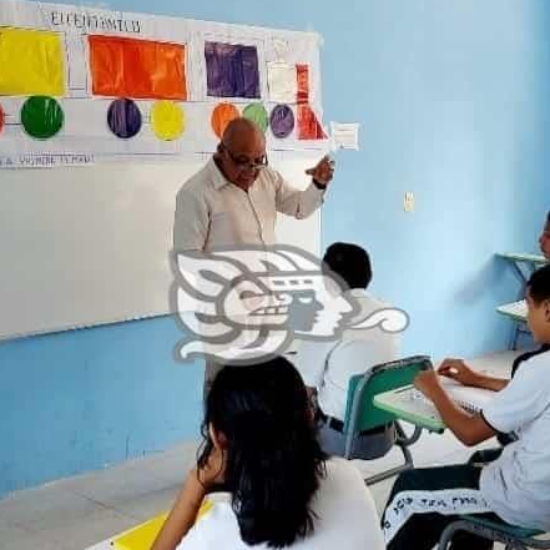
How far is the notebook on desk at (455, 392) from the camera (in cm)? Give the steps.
Edges: (409, 389), (493, 398)
Actual span ≈ 25.5 cm
Apparent span = √((493 − 409)² + (398 − 389)²) = 84 px
Focal length ≈ 890 px
Distance from the camera = focal length × actual span ÷ apparent span = 890 × 25.5 ÷ 84 = 270.2 cm
